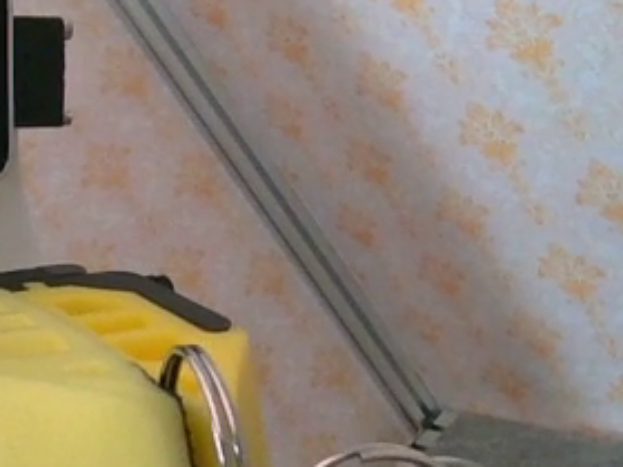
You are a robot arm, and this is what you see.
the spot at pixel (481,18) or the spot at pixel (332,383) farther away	the spot at pixel (332,383)
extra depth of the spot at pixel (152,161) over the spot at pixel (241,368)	71.5 centimetres
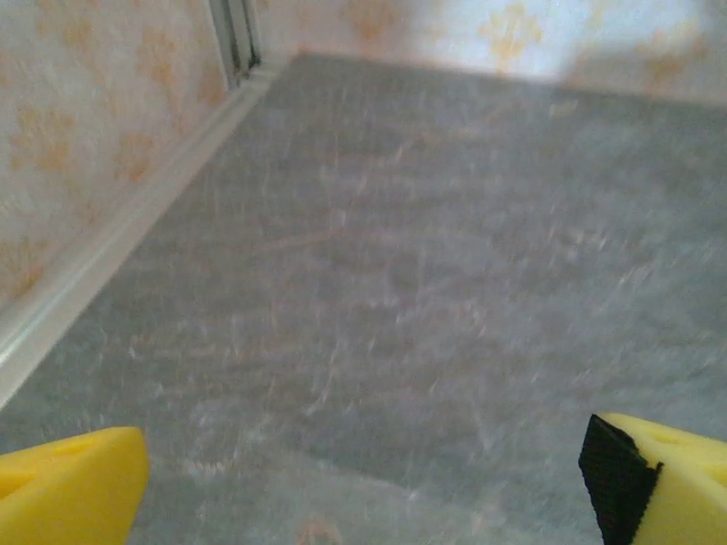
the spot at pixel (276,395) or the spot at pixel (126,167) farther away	the spot at pixel (126,167)
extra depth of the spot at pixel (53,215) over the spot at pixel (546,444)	13.2 centimetres
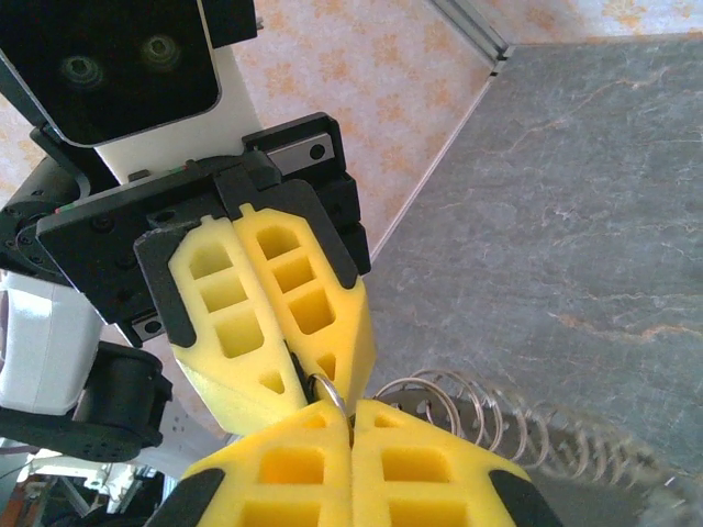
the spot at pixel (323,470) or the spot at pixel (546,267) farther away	the spot at pixel (546,267)
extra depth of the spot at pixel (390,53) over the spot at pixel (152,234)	60.6 centimetres
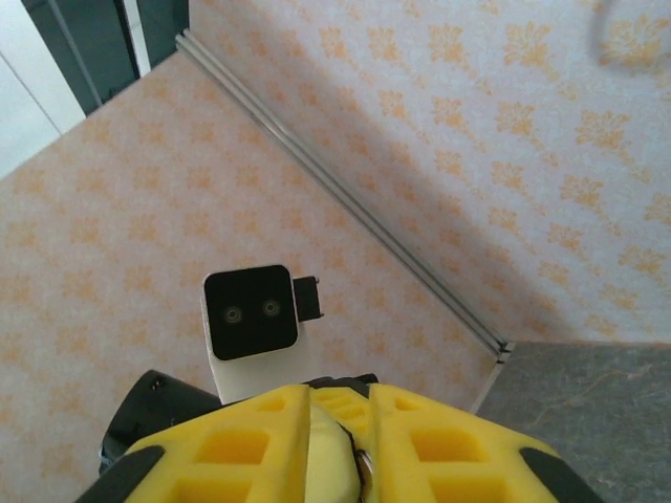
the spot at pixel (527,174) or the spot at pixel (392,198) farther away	the spot at pixel (392,198)
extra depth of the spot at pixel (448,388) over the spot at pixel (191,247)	11.9 centimetres
